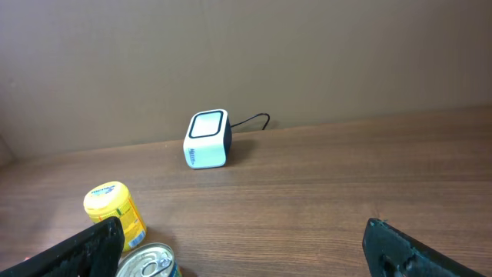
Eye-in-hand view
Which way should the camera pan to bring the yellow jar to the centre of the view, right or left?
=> left
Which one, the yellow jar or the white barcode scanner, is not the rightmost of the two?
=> the yellow jar
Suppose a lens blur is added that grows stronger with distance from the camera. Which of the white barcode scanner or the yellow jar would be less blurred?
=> the yellow jar
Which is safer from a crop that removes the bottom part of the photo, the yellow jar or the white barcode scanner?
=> the white barcode scanner
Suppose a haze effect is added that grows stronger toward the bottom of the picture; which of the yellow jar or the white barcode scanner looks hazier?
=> the yellow jar
